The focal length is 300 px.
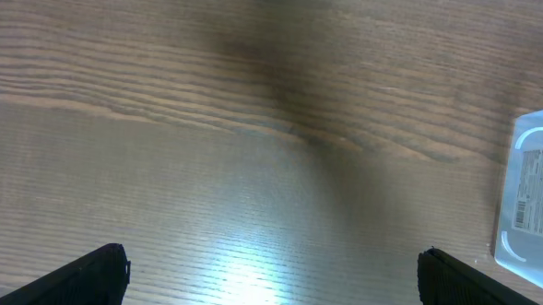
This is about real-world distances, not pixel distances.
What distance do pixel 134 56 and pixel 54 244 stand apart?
208 mm

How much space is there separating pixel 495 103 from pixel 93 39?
43.5 cm

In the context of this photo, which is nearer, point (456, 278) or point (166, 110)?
point (456, 278)

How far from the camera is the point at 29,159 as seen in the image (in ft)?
0.994

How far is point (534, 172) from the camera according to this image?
0.279 meters

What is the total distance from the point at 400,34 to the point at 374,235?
21.8 centimetres

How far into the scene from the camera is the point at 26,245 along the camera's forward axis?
299mm

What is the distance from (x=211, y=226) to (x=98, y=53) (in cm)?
21.4

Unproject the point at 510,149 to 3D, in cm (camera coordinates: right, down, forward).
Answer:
(26.0, -0.3, 32.1)

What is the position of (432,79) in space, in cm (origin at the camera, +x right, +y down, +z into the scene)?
(17.5, -7.9, 32.2)

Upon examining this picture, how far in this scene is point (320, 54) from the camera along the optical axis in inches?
12.56

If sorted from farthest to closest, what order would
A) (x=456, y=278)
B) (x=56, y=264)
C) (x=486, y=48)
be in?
(x=486, y=48)
(x=56, y=264)
(x=456, y=278)

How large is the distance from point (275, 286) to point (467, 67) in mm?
313

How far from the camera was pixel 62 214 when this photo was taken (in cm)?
30.1

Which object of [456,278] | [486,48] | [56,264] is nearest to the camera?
[456,278]

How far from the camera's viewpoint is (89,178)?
0.304m

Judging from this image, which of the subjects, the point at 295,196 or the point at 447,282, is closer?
the point at 447,282

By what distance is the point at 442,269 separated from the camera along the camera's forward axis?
0.268 ft

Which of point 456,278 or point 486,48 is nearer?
point 456,278

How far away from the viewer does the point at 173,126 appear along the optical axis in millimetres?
310

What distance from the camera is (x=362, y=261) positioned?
310 millimetres

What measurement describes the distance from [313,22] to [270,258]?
0.829 ft

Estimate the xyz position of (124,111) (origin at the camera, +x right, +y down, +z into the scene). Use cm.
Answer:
(-15.1, -4.2, 30.9)
